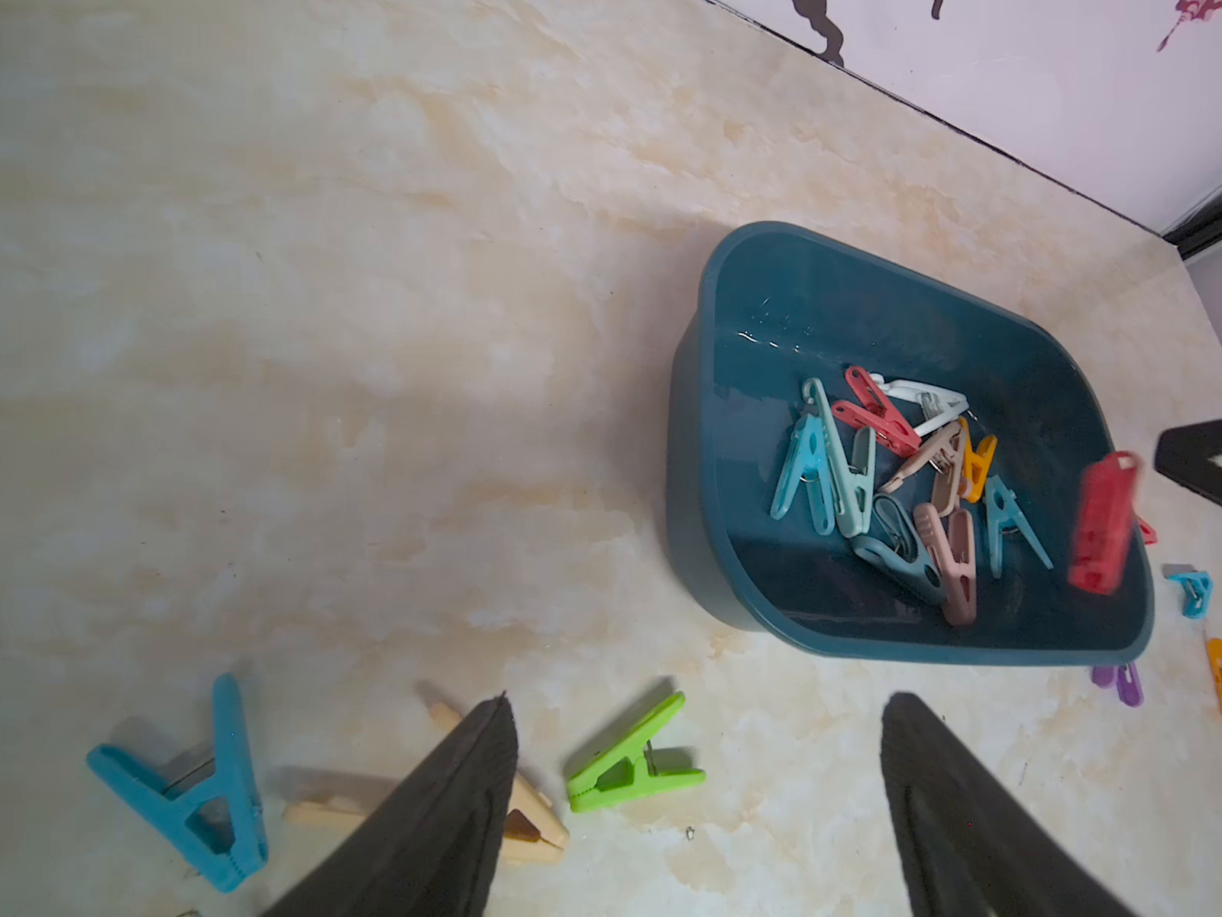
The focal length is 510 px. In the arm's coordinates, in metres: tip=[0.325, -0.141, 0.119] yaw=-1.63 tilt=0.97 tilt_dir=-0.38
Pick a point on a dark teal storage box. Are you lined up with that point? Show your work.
Dark teal storage box: at (810, 307)
Where the gripper would land if it went straight down: (567, 716)
Gap right in the image: about 0.099 m
Gap up in the image: about 0.173 m
Image right, in the arm's axes = (cos(yaw), sin(yaw)) = (cos(-1.63), sin(-1.63)) = (-0.059, -0.998)
Image up, in the arm's axes = (-sin(yaw), cos(yaw)) = (0.998, -0.059)
Move = gap right * image right + gap up * image up = 0.099 * (-0.059, -0.998) + 0.173 * (0.998, -0.059) = (0.167, -0.109) m
Target = tip + move = (0.325, -0.141) + (0.167, -0.109) = (0.492, -0.250) m
Distance to move = sqrt(0.167^2 + (-0.109)^2) = 0.199 m
Lined up (within 0.02 m)? 0.199 >= 0.02, so no
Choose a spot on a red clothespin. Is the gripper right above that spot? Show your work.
Red clothespin: at (877, 415)
Where the gripper would land if it went straight down: (567, 716)
Gap right in the image: about 0.158 m
Gap up in the image: about 0.140 m
Image right, in the arm's axes = (cos(yaw), sin(yaw)) = (cos(-1.63), sin(-1.63)) = (-0.059, -0.998)
Image up, in the arm's axes = (-sin(yaw), cos(yaw)) = (0.998, -0.059)
Move = gap right * image right + gap up * image up = 0.158 * (-0.059, -0.998) + 0.140 * (0.998, -0.059) = (0.130, -0.166) m
Target = tip + move = (0.325, -0.141) + (0.130, -0.166) = (0.455, -0.307) m
Distance to move = sqrt(0.130^2 + (-0.166)^2) = 0.211 m
Lined up (within 0.02 m)? 0.211 >= 0.02, so no
